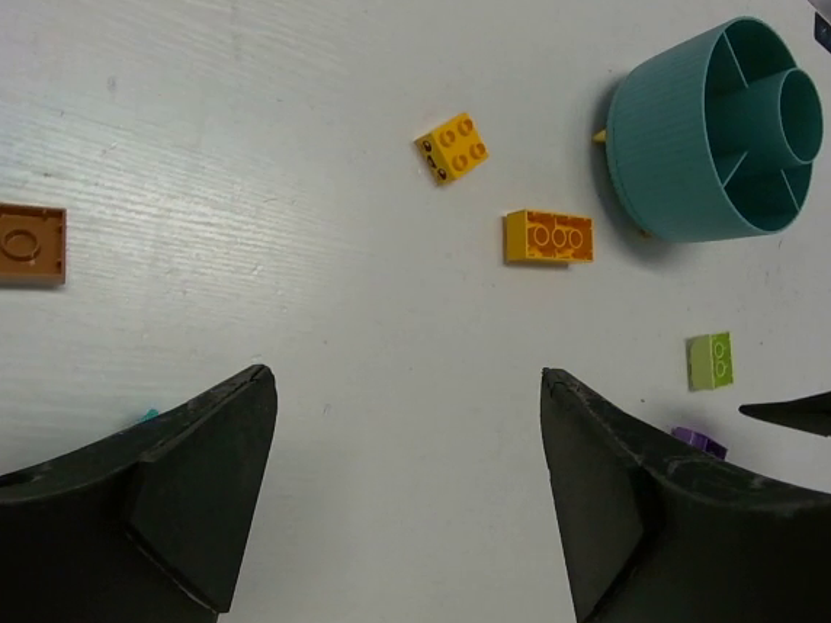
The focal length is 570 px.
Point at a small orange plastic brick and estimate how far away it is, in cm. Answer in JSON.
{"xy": [452, 150], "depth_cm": 34.2}
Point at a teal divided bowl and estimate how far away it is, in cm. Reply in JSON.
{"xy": [748, 147], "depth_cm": 37.6}
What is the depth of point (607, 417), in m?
0.105
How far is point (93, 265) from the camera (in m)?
0.256
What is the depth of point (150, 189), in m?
0.269
